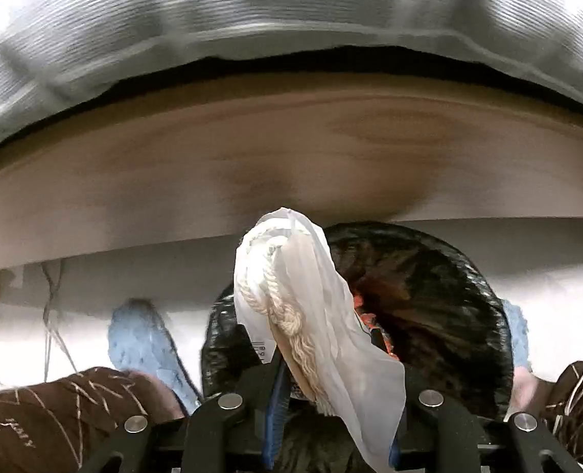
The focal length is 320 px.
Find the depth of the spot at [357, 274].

It's 34.5 cm away.

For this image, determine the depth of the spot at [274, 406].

That's 7.7 cm.

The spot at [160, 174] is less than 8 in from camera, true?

yes

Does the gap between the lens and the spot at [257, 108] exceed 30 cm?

no

